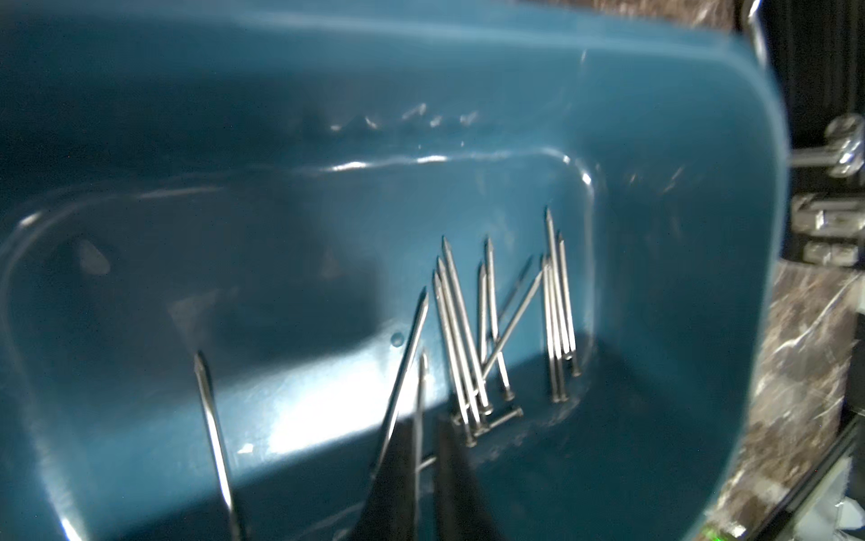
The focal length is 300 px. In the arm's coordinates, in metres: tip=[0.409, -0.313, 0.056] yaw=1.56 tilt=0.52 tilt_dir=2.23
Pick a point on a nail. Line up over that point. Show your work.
Nail: at (199, 363)
Going straight down, the gripper lands at: (392, 381)
Gap right in the image ≈ -0.064 m
Gap up in the image ≈ 0.020 m
Image right, in the arm's axes = (cos(yaw), sin(yaw)) = (cos(1.56), sin(1.56)) = (0.011, 1.000)
Image up, in the arm's axes = (-sin(yaw), cos(yaw)) = (-1.000, 0.011)
Move = gap right · image right + gap up · image up = -0.064 · (0.011, 1.000) + 0.020 · (-1.000, 0.011) = (-0.021, -0.064) m
New position = tip + move = (0.409, -0.313) + (-0.021, -0.064) = (0.388, -0.377) m
Distance to move = √((-0.021)² + (-0.064)²) = 0.067 m
Lined up before moving (within 0.02 m)? 0.067 ≥ 0.02, so no
